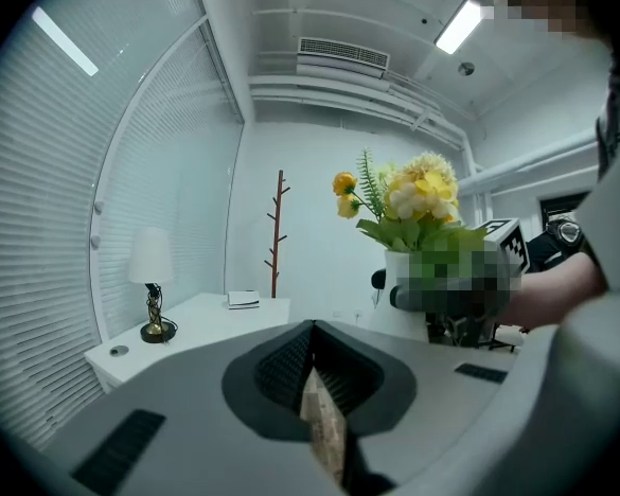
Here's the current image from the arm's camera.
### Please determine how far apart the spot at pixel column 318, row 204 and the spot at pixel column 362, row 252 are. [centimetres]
roughly 51.2 centimetres

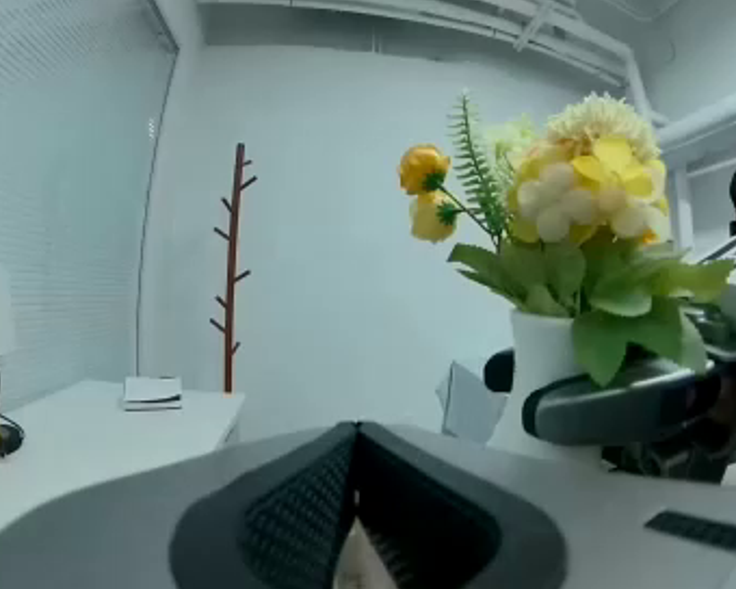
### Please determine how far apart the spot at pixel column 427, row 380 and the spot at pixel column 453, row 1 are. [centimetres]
roughly 157.4 centimetres

